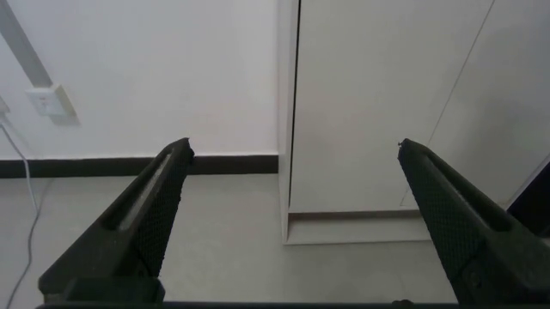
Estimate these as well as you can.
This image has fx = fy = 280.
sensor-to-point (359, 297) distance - 0.64 m.
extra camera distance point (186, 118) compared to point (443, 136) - 0.27 m.
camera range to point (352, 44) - 0.40 m.
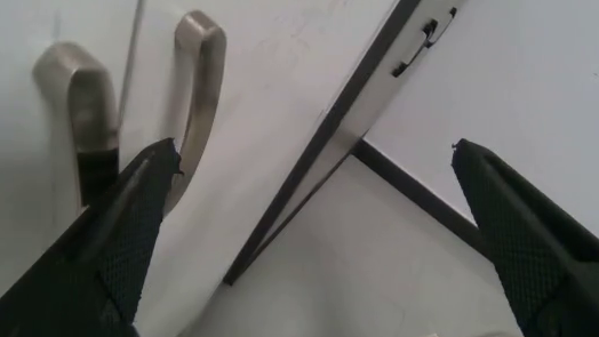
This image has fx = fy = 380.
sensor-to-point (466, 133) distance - 1.35 m.
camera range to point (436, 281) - 1.24 m.
